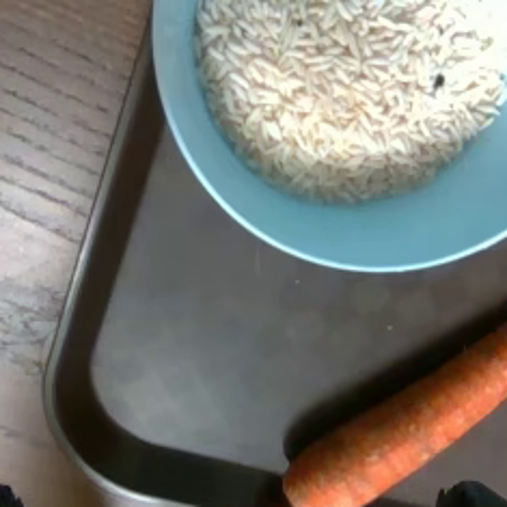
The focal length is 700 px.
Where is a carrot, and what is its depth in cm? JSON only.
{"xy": [341, 473], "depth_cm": 24.3}
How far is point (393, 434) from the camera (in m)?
0.241
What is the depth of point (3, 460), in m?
0.262
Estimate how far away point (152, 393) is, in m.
0.252
